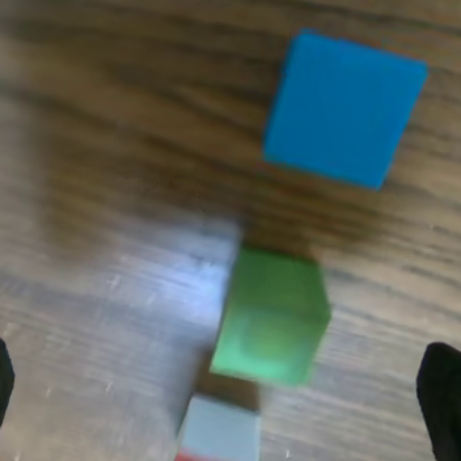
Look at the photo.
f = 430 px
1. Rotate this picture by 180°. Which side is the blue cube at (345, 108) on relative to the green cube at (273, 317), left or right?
left
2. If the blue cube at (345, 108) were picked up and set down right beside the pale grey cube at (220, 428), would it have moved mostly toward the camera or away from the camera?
away from the camera
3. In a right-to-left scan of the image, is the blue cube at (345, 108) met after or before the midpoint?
before
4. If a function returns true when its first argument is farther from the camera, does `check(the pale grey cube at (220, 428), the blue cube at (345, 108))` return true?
yes
